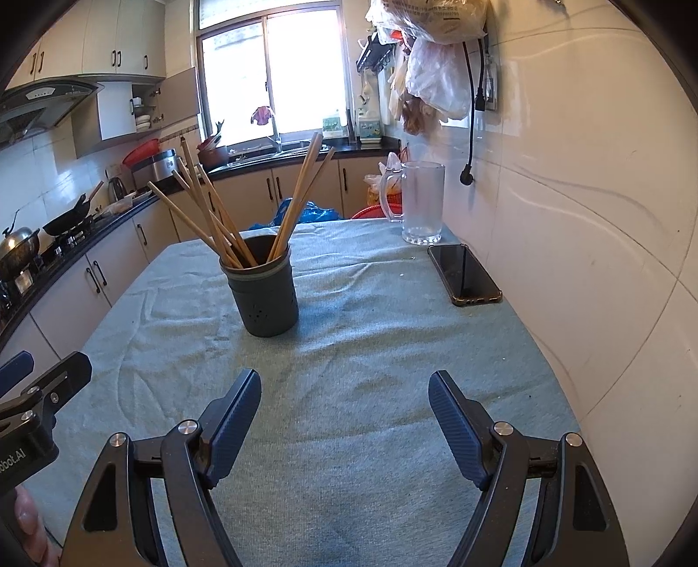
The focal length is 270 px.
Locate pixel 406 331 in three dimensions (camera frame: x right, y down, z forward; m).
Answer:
(0.074, 0.035, 0.311)

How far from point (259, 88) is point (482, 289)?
6.921 feet

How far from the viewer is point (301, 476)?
183 millimetres

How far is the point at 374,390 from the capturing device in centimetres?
24.9

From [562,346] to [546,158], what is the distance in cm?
32.6

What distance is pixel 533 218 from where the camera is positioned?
0.396 meters

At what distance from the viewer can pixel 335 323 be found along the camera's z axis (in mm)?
330

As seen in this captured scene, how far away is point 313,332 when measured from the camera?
1.053 ft

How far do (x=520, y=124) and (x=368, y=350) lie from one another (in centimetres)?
50.6

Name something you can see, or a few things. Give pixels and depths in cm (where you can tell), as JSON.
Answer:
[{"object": "chopsticks", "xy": [301, 196], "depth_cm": 26.2}, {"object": "glass mug", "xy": [421, 203]}, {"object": "phone", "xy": [465, 275], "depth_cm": 38.0}, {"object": "dark holder", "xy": [266, 297], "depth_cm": 28.4}]

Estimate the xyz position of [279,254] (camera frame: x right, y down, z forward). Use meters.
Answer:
(-0.069, -0.050, 0.280)

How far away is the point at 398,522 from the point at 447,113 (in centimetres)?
75.3

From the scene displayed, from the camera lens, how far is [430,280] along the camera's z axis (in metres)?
0.391

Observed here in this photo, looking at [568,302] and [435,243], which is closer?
[568,302]

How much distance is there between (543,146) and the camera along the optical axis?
30.8cm

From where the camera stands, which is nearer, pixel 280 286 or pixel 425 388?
pixel 425 388

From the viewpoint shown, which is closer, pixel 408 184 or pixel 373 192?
pixel 408 184

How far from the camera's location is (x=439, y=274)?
0.401m
